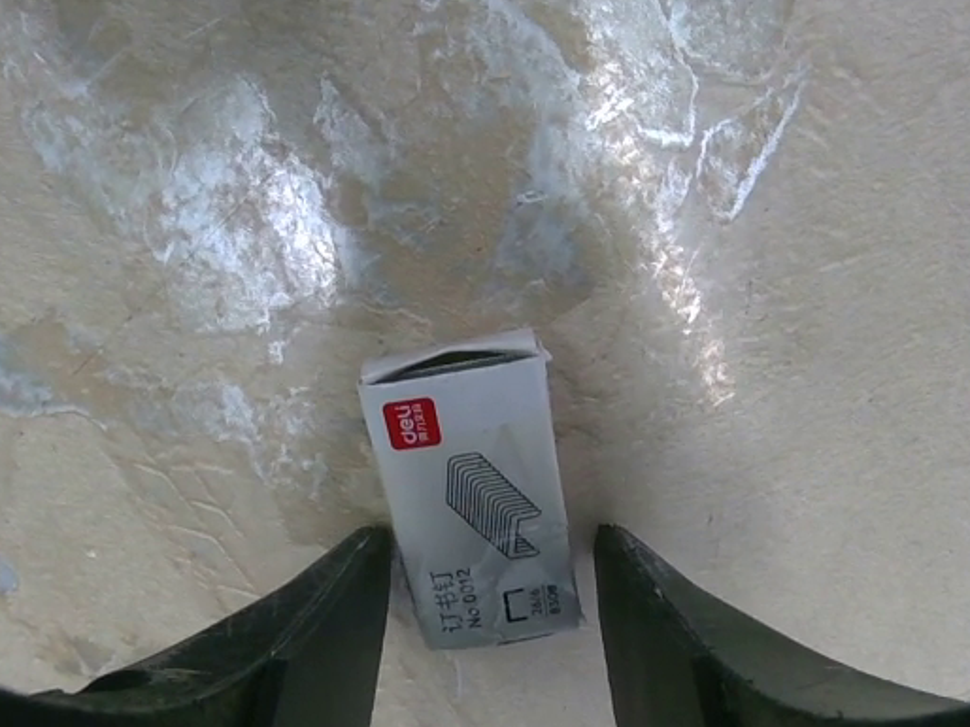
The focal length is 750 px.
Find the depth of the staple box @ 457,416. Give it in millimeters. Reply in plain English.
From the viewpoint of this photo, the staple box @ 457,416 is 122 millimeters away.

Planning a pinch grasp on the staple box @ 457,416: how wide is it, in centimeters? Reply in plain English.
The width of the staple box @ 457,416 is 3.0 centimeters.

